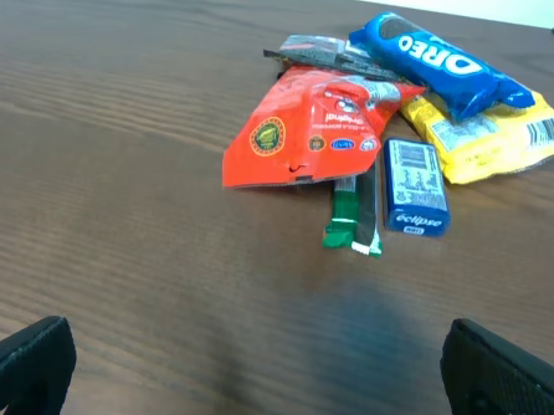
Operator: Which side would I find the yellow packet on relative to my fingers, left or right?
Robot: Right
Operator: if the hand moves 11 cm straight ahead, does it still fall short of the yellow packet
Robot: Yes
